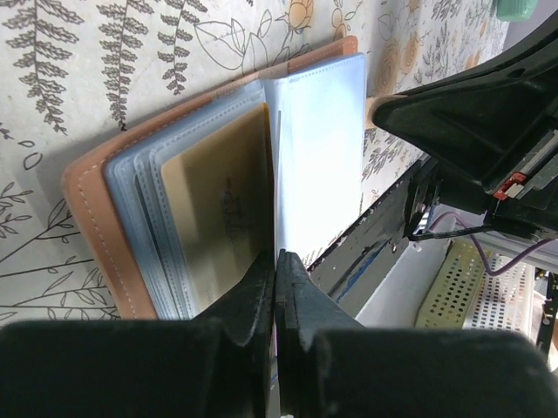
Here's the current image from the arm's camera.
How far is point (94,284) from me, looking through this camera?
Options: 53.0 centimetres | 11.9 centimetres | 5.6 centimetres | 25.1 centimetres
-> 11.9 centimetres
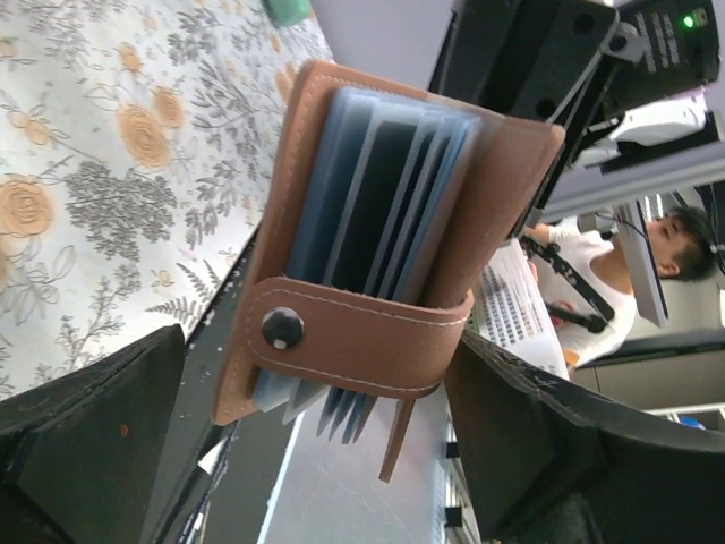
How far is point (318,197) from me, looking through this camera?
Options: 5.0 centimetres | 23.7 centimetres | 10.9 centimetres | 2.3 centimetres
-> 10.9 centimetres
